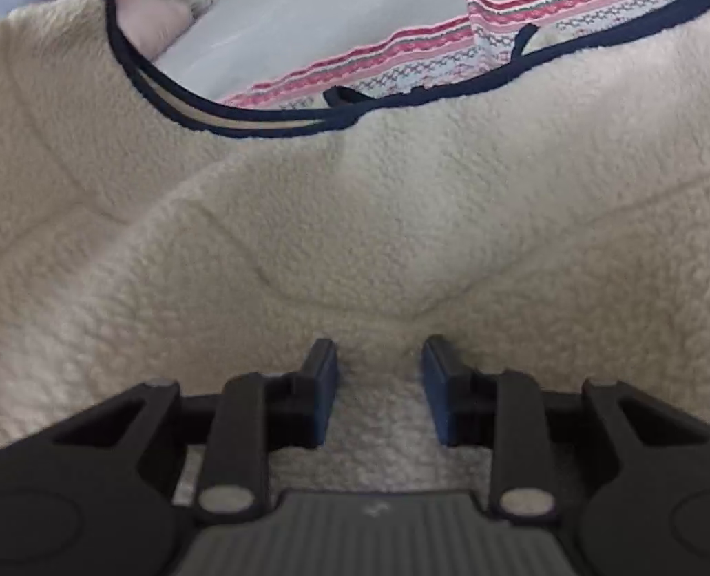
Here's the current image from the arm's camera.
(1) In terms of depth, which comes first from the camera: pixel (54, 460) or pixel (172, 59)?
Solution: pixel (54, 460)
(2) In terms of depth, which comes first from the camera: pixel (443, 513) or pixel (320, 32)?
Solution: pixel (443, 513)
(3) What's the depth of pixel (501, 543) in this frame? [centimeters]
Solution: 5.2
(4) How long would a straight line from pixel (172, 59) to pixel (320, 32) be? [centimeters]
Solution: 52.6
(5) Measure the straight-line distance from pixel (246, 454) to pixel (536, 454). [centimeters]
Solution: 4.1
(6) Can you estimate how far pixel (54, 460) is from pixel (443, 513)? [centimeters]
Solution: 5.3
